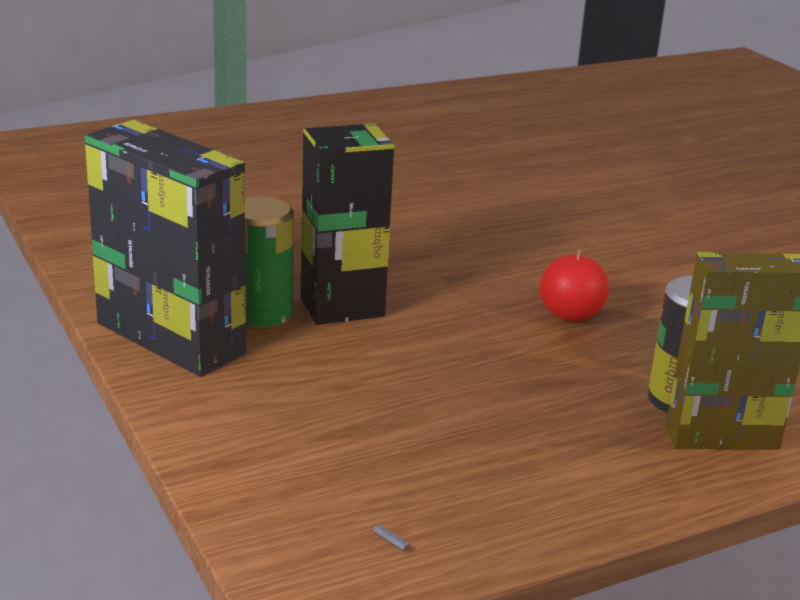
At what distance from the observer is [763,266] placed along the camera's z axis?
106.4 cm

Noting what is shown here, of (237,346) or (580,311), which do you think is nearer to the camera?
(237,346)

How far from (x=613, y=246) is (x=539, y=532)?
1.863 ft

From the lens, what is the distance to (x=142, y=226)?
117.7cm

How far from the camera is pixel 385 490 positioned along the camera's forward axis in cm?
105.9

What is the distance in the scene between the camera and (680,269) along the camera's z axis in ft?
4.801

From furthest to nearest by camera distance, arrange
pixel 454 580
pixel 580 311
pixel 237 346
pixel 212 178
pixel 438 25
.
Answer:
pixel 438 25 > pixel 580 311 > pixel 237 346 > pixel 212 178 > pixel 454 580

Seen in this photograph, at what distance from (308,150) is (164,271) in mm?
191

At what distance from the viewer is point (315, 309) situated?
129.5cm

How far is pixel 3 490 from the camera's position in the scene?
2.432m

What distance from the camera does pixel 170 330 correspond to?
1.204m

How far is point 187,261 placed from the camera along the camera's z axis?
1.151 metres

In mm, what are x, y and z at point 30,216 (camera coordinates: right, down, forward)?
(-437, -99, 1497)

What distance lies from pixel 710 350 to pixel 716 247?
461 mm

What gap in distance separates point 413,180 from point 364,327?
403 mm

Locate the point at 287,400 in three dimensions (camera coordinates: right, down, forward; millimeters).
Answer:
(-104, 93, 1173)

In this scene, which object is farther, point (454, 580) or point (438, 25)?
point (438, 25)

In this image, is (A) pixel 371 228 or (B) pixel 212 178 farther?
(A) pixel 371 228

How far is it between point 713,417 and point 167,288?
512 millimetres

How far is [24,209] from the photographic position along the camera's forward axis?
1.514m

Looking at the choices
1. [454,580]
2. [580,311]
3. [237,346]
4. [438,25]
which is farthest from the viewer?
[438,25]

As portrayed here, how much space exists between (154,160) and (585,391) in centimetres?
45.8

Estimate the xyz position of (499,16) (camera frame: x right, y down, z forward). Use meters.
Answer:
(0.443, -1.261, 5.635)
